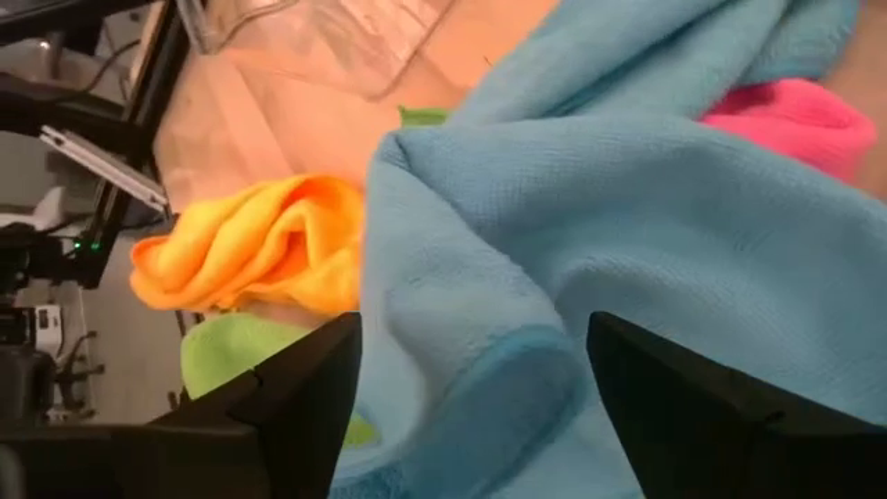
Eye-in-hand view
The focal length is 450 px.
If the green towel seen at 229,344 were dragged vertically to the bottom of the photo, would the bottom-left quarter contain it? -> Yes.
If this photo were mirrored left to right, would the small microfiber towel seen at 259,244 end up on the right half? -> Yes.
